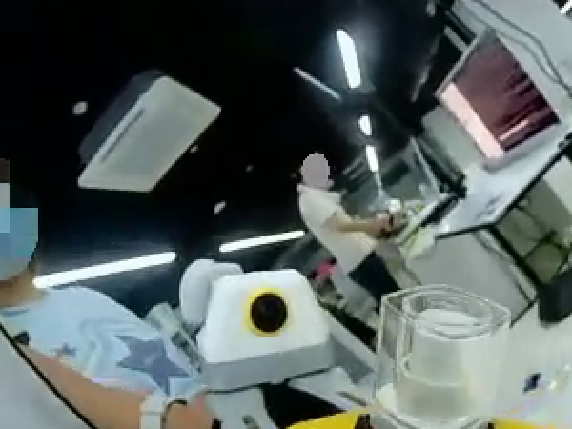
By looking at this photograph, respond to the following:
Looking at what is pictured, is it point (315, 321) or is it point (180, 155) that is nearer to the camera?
point (315, 321)

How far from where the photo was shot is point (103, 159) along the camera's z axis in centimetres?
251.3

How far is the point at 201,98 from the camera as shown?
272.0 cm

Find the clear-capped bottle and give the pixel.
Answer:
[431,407]

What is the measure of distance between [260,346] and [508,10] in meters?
4.774

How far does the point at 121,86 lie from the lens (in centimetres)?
243.5

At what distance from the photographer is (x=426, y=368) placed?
0.082 meters

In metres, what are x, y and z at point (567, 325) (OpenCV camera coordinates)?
(0.295, 0.121, 0.343)

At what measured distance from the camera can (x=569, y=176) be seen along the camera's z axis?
1591 mm

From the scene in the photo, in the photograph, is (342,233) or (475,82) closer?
(475,82)

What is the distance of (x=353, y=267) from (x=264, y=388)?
2170mm

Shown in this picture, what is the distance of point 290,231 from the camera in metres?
4.967

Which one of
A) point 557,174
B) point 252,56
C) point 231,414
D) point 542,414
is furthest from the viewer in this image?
point 252,56

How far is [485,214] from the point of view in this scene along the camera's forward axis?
0.596 metres

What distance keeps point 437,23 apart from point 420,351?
0.617 m

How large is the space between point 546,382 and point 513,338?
135 millimetres

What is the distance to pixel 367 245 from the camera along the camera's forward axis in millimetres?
2301

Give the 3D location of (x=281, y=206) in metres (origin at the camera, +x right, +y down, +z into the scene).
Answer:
(-0.061, -0.093, 5.004)
